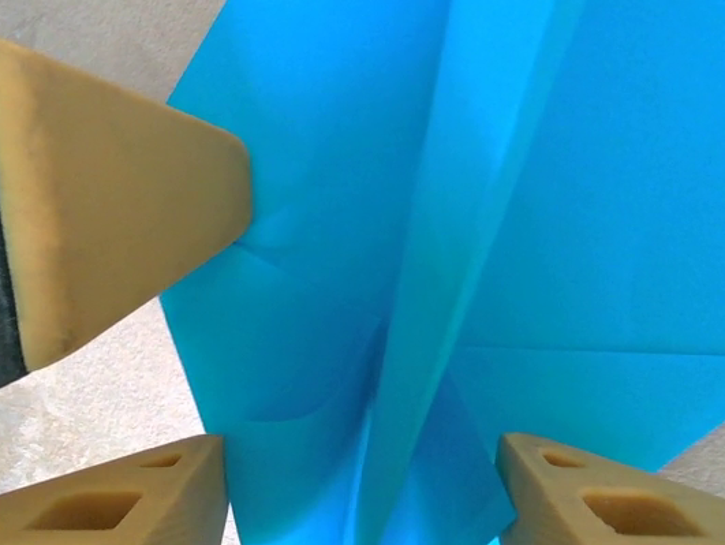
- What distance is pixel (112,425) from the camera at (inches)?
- The camera is 5.6 in from pixel (112,425).
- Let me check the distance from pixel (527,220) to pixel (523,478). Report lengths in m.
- It's about 0.043 m.
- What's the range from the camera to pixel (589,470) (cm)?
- 7.7 cm, roughly.
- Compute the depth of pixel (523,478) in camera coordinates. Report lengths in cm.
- Pixel (523,478) sits about 8.0 cm away.
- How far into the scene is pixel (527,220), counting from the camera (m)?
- Around 0.096 m.
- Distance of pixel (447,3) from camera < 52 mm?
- No
